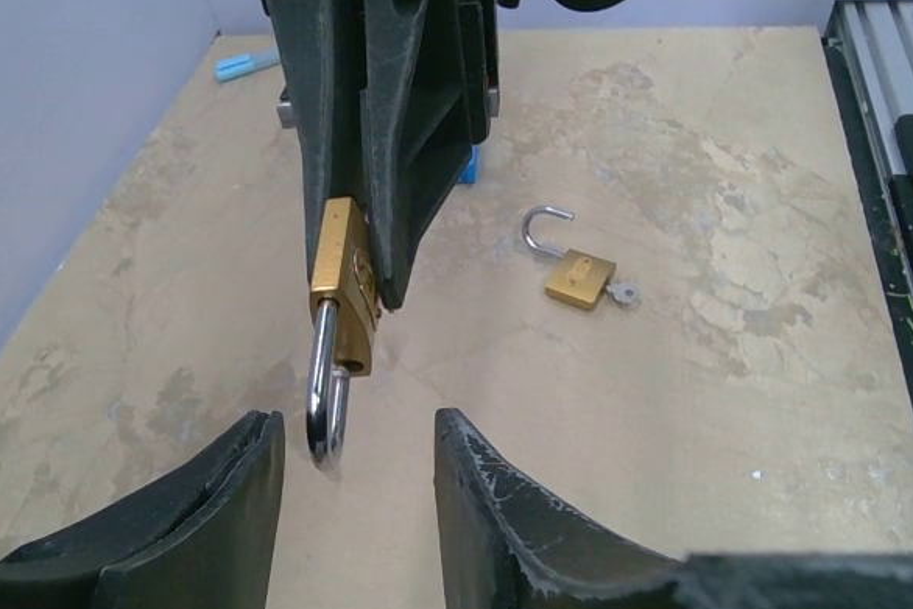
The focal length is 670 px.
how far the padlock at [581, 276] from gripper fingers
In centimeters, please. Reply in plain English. I estimate 41.1 centimetres.
